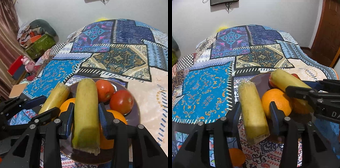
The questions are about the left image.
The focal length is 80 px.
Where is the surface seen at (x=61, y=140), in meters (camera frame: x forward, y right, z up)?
(0.139, -0.046, -0.117)

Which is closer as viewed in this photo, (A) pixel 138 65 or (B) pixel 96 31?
(A) pixel 138 65

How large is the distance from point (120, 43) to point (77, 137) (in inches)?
14.46

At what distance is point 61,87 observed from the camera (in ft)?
0.569

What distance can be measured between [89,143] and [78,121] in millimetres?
31

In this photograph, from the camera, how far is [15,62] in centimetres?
71.6

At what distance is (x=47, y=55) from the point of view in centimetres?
88.4

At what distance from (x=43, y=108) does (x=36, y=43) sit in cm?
139.4

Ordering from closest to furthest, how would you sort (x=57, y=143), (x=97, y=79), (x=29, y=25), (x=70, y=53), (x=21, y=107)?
1. (x=57, y=143)
2. (x=21, y=107)
3. (x=97, y=79)
4. (x=70, y=53)
5. (x=29, y=25)

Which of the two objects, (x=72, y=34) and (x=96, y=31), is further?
(x=72, y=34)

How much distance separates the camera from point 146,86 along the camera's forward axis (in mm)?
172

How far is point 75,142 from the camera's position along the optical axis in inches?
3.24

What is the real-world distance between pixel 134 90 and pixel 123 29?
13.56 inches

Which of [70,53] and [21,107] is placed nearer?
[21,107]

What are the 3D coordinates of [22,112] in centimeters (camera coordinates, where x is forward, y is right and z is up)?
(22.6, -22.0, -10.2)

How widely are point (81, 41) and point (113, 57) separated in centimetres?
20.6

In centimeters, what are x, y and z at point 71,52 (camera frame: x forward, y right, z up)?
(40.5, -6.4, 16.4)

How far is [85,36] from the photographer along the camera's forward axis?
0.403 meters

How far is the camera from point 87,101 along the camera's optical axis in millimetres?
108

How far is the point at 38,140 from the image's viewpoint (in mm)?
58

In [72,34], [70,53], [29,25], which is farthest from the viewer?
[29,25]

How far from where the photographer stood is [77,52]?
15.39 inches

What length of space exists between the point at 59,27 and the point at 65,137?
161.4cm
